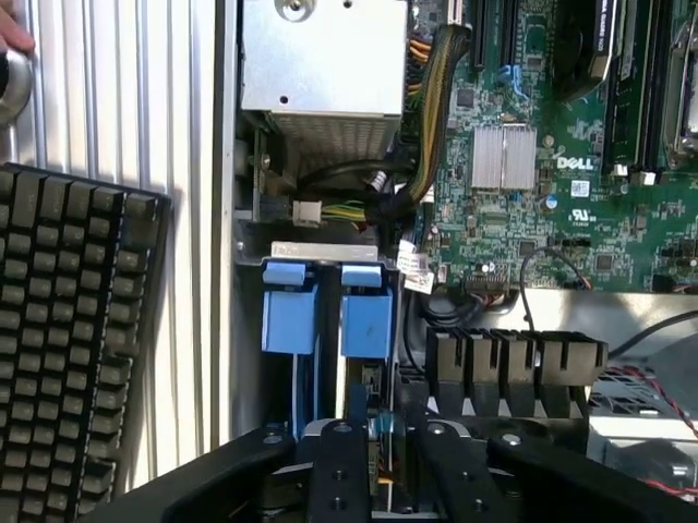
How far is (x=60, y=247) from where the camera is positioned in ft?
1.016

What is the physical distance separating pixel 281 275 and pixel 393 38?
0.102 meters

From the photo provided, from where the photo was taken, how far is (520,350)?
0.247 metres

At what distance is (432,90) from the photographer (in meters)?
0.228

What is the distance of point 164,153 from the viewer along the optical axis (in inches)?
13.23

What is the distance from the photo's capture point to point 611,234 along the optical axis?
0.315 m

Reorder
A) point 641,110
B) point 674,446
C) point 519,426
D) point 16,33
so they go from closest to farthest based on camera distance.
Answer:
point 674,446, point 519,426, point 641,110, point 16,33

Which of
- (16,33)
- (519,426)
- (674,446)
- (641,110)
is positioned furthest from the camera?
(16,33)

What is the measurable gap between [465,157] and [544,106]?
0.222 feet

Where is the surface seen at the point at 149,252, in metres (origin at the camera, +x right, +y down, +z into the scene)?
(-0.148, -0.011, 0.319)

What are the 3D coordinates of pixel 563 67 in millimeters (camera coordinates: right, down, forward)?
(138, -128, 273)

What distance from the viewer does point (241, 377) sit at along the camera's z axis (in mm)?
202

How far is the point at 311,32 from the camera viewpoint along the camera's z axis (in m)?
0.163

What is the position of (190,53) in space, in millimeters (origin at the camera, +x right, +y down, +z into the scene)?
(-122, -165, 329)

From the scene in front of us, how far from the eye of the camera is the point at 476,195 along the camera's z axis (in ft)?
1.027

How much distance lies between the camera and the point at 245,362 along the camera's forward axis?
0.203m

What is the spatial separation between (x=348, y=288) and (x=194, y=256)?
202 millimetres

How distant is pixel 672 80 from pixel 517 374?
0.241 metres

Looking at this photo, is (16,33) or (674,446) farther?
(16,33)

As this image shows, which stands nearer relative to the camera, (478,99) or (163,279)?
(478,99)

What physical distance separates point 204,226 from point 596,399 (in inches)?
11.96

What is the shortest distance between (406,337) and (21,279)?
0.286 m

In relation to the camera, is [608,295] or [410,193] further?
[608,295]
